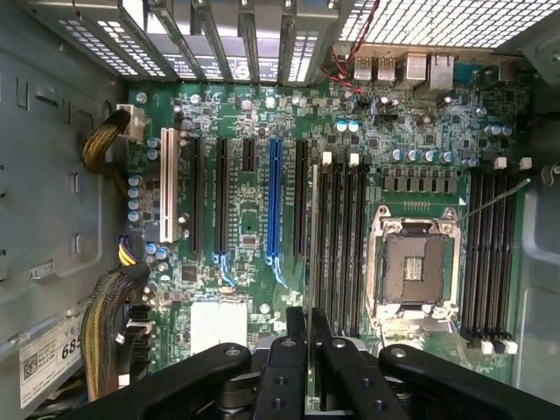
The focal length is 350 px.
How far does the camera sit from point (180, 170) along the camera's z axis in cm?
27.2

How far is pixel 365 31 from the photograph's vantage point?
204mm

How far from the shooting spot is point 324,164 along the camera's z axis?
260 mm

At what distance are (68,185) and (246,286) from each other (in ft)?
0.478

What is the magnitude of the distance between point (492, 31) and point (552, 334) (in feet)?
0.720

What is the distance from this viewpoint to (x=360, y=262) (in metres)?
0.278

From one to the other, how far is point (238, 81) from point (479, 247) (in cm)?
23.6

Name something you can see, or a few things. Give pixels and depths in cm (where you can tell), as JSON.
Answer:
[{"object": "ram", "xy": [314, 237]}, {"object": "open socket", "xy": [414, 267], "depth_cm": 28.2}]

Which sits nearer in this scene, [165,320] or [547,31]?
[547,31]

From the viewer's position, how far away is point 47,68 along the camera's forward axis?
18.2cm

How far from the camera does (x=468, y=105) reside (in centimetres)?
27.6

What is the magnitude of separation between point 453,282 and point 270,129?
0.640 ft

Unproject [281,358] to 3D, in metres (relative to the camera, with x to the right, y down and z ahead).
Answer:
(0.001, 0.041, 0.099)

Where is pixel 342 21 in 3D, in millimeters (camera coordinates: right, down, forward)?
(38, -115, 204)

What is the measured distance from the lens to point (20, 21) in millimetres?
162

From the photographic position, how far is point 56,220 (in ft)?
0.636

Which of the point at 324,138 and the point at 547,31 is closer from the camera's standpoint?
the point at 547,31

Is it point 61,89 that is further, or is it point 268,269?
point 268,269
